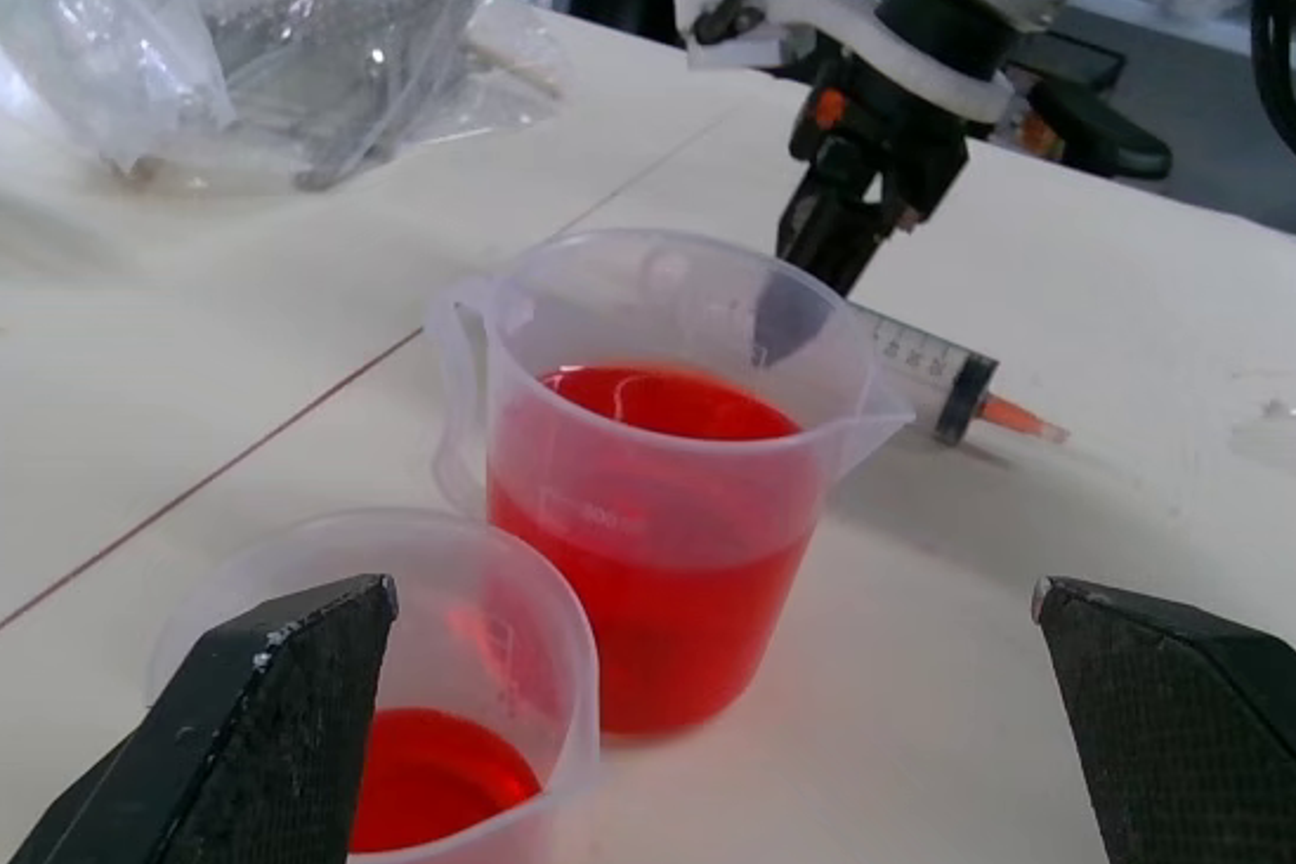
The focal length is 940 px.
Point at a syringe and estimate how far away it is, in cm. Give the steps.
Pixel: (940, 376)
Endpoints: (934, 436), (968, 351)
Size in pixels = √((968 - 934)² + (436 - 351)²) = 92 px
Physical size ≈ 3.4 cm
Distance = focal length · physical size / size in pixels = 940 · 3.4 / 92 = 34.7 cm
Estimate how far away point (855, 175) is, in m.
0.302
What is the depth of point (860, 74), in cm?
28.5
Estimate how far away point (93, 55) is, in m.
0.350
